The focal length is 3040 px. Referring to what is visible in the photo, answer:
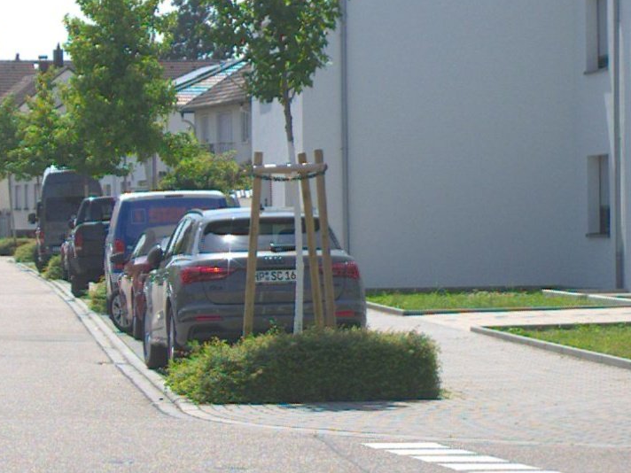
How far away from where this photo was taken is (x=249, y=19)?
1001 inches

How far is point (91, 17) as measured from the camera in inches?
1960

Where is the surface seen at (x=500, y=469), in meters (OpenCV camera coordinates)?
(1.03, 1.30, 17.08)

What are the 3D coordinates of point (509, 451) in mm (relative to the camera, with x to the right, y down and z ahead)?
(1195, 1322, 18868)

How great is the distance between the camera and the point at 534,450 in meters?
18.8

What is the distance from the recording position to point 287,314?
27402 millimetres

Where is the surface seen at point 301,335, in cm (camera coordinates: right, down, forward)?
(-11, 79, 2454)

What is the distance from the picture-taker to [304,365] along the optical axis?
2406 cm

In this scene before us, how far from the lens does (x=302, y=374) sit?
78.9 ft

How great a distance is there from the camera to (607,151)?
55.1 metres

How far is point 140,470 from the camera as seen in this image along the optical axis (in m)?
16.9

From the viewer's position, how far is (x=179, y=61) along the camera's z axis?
49025 mm
